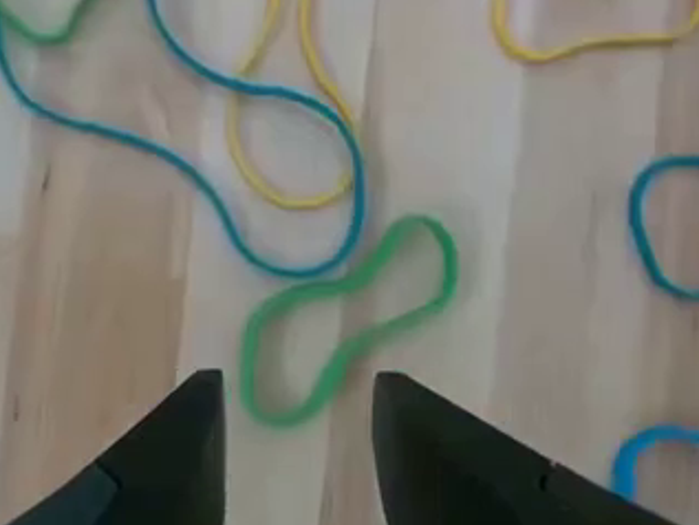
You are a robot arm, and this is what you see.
(1) Depth estimate for the point at 252,232, please. No need to be exact.
Solution: The distance between the lens and the point at 252,232 is 19 cm.
(2) Is it the case that the point at 36,82 is closer to the camera than the point at 523,292? Reply YES or NO.
Solution: YES
(3) the depth at the point at 5,7? No need to be exact.
Solution: The point at 5,7 sits 17 cm from the camera.
(4) camera to the point at 369,446 distance pls
No need to be exact.
Solution: The point at 369,446 sits 20 cm from the camera.
(5) Is the point at 345,457 less than 44 cm away from where the picture was taken? Reply YES or NO.
Solution: YES
(6) Need depth of the point at 640,199 from the camera. No need to be exact.
Solution: The range from the camera to the point at 640,199 is 22 cm.
